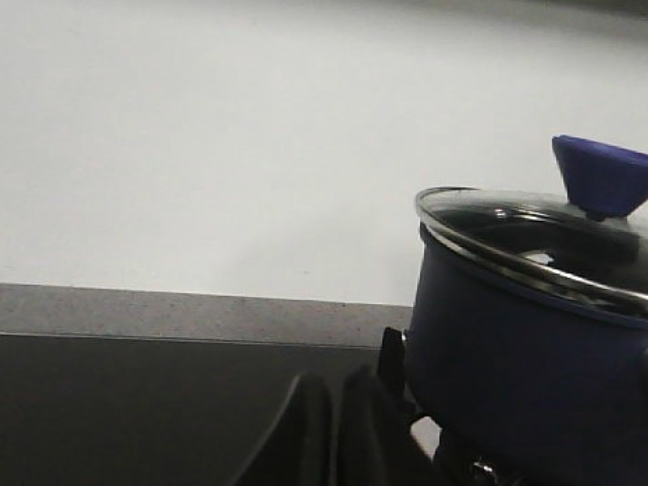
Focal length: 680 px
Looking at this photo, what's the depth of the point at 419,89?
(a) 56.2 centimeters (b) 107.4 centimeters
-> (a)
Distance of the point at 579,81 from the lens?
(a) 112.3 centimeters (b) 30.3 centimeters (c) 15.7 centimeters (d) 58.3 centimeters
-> (d)
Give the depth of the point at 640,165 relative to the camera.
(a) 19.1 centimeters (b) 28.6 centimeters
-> (b)
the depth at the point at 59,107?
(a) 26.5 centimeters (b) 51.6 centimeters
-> (b)
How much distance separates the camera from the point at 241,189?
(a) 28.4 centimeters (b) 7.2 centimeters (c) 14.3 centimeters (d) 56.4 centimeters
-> (d)
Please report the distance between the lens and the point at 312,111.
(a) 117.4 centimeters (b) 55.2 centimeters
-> (b)
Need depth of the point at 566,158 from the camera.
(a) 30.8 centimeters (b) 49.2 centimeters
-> (a)
